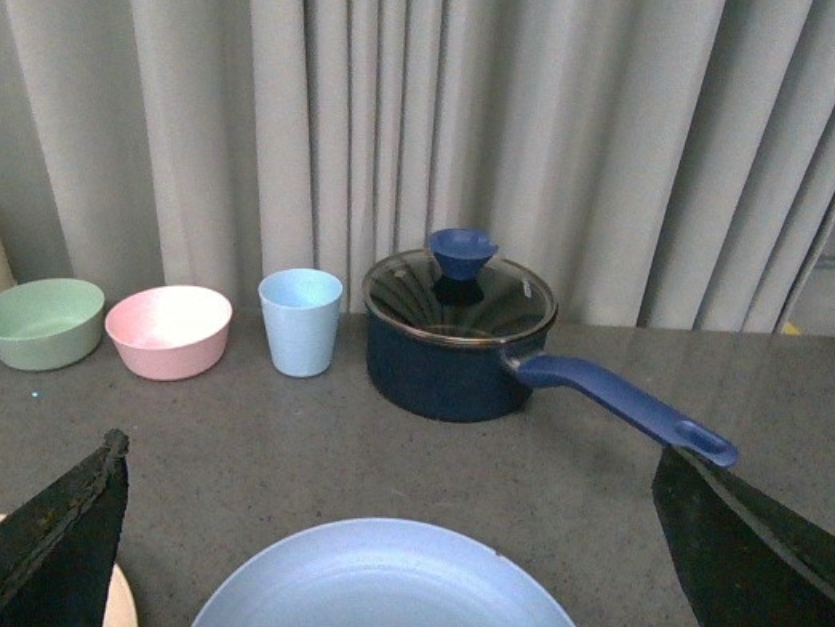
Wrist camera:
One statement says the long handle is right of the image centre; another says it is left. Which should be rejected, the second or the first? The second.
Swiping the long handle away from the gripper: left or right, from the camera's view? Right.
